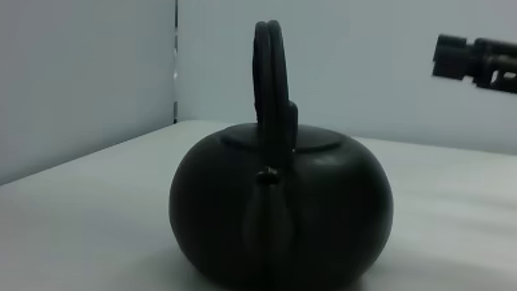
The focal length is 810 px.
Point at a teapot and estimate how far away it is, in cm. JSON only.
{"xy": [282, 226], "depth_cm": 42.4}
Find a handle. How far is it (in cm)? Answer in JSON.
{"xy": [273, 76], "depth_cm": 44.3}
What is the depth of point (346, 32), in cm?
86.7
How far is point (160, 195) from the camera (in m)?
0.670
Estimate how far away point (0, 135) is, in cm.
69.8
